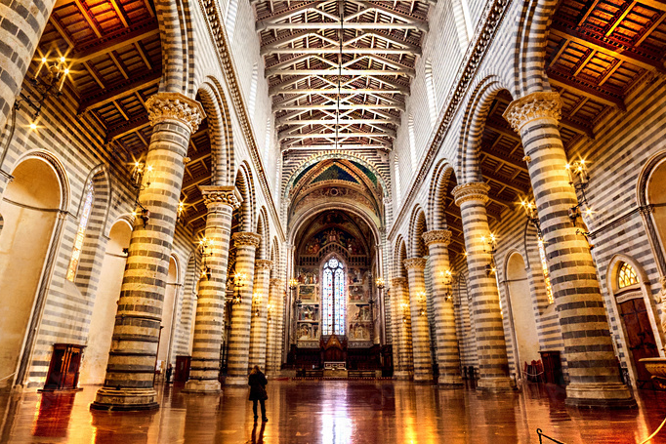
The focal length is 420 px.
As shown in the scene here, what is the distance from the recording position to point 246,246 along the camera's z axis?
17.6 meters

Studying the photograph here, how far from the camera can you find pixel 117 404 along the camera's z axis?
26.0ft

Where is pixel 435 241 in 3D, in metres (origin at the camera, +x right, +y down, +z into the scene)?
(4.29, 0.80, 18.03)

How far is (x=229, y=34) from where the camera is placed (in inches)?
552

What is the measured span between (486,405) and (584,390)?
2.15 metres

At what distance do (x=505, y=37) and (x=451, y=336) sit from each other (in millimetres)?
11752

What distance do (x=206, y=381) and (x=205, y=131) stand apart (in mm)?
8951

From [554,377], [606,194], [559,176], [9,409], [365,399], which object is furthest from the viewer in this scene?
[554,377]

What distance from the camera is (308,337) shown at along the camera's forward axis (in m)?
37.6

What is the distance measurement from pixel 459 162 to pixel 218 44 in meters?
8.73

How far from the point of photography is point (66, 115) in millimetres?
12602

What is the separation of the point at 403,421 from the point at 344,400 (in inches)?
166

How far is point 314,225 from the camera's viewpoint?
41.3 meters

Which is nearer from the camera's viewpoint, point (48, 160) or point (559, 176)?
point (559, 176)

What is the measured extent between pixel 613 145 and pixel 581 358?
790cm

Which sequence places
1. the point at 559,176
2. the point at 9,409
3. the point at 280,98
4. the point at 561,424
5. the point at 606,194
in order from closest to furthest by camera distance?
the point at 561,424
the point at 9,409
the point at 559,176
the point at 606,194
the point at 280,98

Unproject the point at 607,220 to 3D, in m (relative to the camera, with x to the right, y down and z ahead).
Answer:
(8.86, -0.09, 13.87)

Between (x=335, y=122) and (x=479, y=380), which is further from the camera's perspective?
(x=335, y=122)

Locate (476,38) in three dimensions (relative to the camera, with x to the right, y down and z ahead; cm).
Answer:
(423, -547, 1247)

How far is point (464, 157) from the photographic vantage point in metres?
14.4

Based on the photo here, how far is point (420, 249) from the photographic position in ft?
73.4

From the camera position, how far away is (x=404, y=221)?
78.5ft
